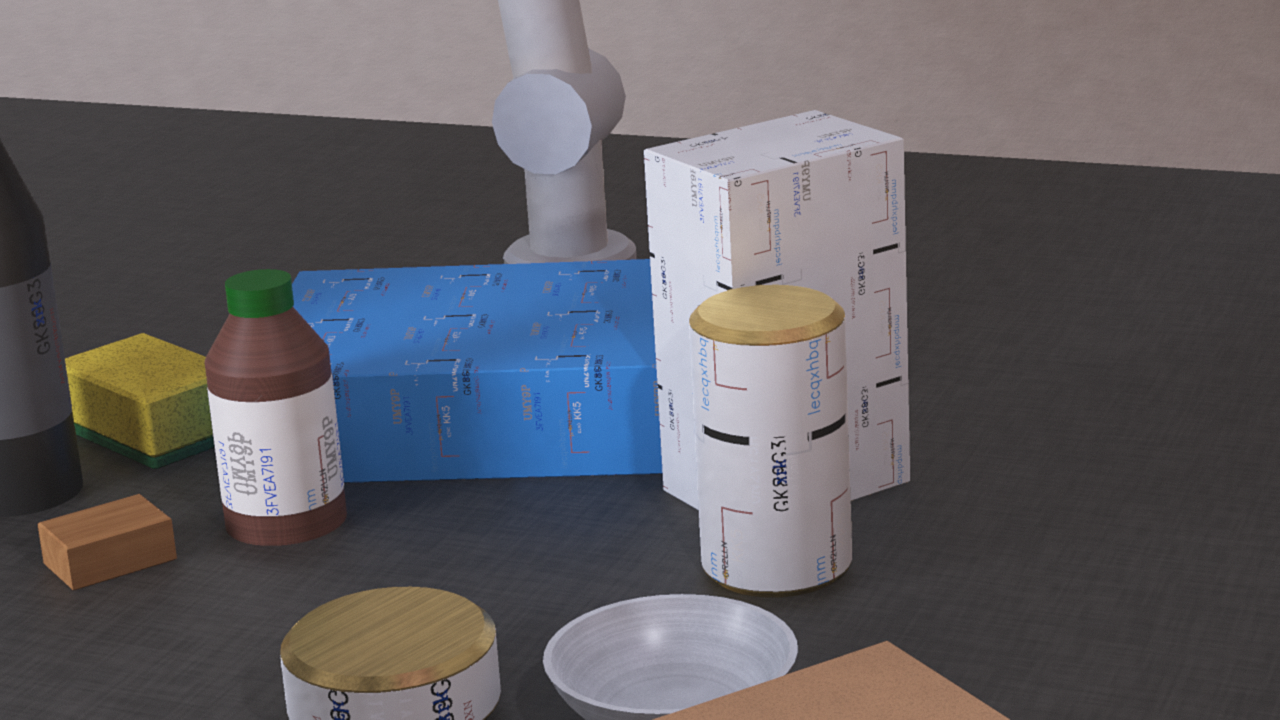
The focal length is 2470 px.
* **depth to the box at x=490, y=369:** 1178 millimetres
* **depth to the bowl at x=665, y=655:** 995 millimetres
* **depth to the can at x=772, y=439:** 1029 millimetres
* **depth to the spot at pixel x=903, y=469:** 1160 millimetres
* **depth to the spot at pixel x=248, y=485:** 1130 millimetres
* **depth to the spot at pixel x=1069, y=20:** 4751 millimetres
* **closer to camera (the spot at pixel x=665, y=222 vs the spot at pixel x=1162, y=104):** the spot at pixel x=665, y=222
